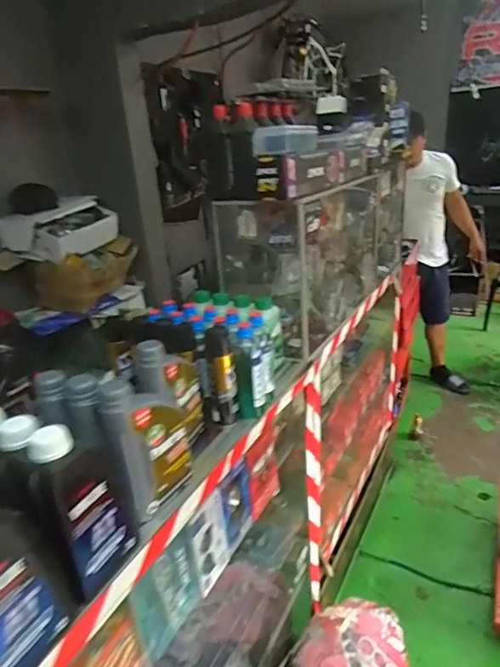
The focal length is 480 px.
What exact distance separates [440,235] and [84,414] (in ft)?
8.188

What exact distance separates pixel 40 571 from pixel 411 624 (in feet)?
5.157

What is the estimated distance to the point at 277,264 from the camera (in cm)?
113.1

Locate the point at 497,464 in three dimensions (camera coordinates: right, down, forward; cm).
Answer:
(123.4, 65.4, 239.0)

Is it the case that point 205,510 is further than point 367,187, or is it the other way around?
point 367,187

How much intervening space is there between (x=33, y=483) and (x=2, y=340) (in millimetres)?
1502

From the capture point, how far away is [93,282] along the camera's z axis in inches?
86.71

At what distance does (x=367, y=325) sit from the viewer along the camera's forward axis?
1.904m

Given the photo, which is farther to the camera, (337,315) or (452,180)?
(452,180)

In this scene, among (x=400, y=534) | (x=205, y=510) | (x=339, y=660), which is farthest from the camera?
(x=400, y=534)

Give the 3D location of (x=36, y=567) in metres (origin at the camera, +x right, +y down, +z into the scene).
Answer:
(-0.229, 0.251, 0.517)

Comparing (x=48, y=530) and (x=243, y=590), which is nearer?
(x=48, y=530)

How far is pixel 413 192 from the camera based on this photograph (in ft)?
8.682

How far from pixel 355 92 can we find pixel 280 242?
0.709m

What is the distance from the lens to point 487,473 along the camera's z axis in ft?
7.835

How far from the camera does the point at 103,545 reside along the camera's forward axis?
2.002 feet

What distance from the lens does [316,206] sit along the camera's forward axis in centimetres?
113.4

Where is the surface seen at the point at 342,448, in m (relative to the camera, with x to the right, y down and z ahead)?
(0.308, 0.384, 1.601)

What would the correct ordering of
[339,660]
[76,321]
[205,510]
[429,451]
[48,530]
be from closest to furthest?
[48,530]
[205,510]
[339,660]
[76,321]
[429,451]

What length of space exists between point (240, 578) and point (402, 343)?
1294mm

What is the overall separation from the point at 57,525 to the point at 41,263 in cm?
177.6

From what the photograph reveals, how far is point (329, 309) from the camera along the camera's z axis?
130.6 cm

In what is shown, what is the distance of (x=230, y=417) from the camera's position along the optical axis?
0.958 metres
